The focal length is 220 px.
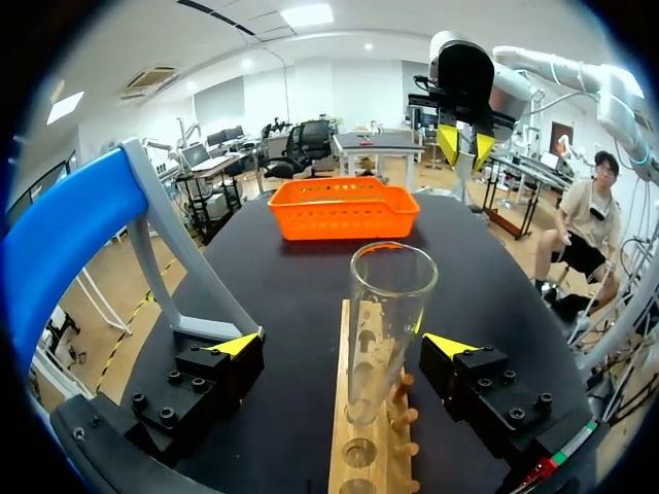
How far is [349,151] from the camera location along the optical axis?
151.1 centimetres

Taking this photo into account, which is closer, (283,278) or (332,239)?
(283,278)

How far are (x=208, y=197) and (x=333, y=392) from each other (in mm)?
2673

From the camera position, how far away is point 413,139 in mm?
4217

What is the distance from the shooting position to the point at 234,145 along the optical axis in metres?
4.238

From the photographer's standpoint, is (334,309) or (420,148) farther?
(420,148)

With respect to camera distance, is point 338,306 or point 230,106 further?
point 230,106

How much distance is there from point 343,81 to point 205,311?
5258 mm

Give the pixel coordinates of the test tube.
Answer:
(383,329)

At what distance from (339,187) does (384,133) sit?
15.539 feet

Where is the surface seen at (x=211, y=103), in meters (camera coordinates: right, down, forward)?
(-3.381, -4.063, 3.929)

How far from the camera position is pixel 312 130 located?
281.2cm

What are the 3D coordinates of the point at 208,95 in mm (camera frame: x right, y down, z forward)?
(-3463, -4281, 3755)

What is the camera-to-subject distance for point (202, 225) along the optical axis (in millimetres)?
2040

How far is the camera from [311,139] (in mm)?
2796

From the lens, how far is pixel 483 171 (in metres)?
3.660

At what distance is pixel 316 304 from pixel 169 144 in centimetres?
273.0

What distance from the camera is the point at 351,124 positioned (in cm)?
431.7
